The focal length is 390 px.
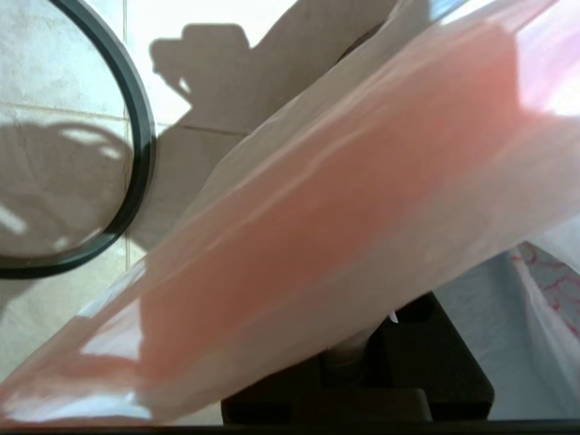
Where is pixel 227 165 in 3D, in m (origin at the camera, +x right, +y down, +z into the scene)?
(-0.052, -0.043, 0.328)

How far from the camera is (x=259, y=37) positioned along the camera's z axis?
296 millimetres

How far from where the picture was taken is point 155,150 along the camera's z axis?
0.32 m

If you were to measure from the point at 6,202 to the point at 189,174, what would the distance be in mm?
158

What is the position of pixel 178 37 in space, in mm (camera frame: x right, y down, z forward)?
(-83, -134, 294)

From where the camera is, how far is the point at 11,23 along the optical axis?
285mm

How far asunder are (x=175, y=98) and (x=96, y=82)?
0.06m

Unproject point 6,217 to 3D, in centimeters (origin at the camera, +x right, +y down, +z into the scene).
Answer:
(-24.4, 0.0, 33.8)

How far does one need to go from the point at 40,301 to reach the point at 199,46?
27.7 centimetres

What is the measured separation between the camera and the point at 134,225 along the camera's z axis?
1.129ft

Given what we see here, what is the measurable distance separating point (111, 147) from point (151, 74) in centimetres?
6.8

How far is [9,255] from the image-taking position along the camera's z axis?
0.35 meters

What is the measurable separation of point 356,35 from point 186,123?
147 mm

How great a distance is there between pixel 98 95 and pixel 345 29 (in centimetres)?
19.5

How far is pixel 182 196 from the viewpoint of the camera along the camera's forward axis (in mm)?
337

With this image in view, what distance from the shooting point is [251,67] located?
0.994 feet

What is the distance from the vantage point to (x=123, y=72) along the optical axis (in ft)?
0.96

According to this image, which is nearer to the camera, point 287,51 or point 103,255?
point 287,51

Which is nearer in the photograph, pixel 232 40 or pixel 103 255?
pixel 232 40

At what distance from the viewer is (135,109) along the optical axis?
0.30 meters
